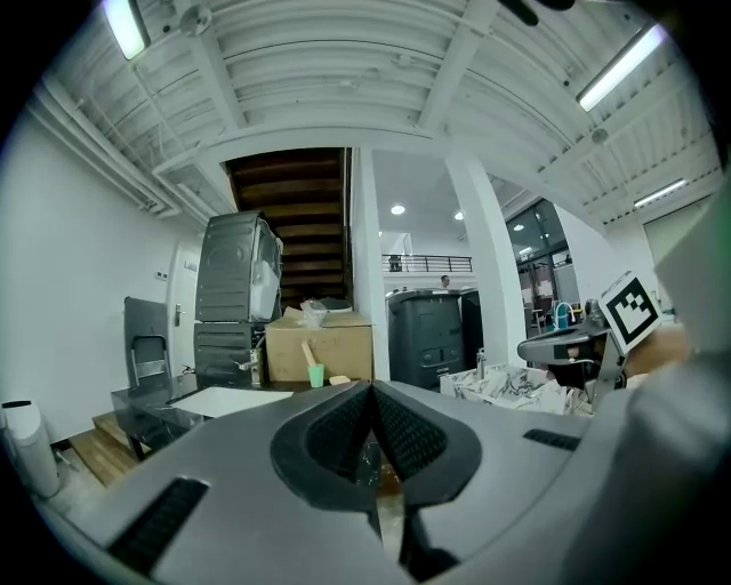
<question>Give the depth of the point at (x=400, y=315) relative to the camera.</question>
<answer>1278 mm</answer>
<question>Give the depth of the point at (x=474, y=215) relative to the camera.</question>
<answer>1182 mm</answer>
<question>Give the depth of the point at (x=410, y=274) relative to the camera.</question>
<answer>4706 mm</answer>
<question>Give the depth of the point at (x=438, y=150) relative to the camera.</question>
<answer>1314 mm</answer>
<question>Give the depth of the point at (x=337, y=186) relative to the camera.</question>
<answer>1712 mm</answer>
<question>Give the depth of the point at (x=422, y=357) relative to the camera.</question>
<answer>1147 mm</answer>
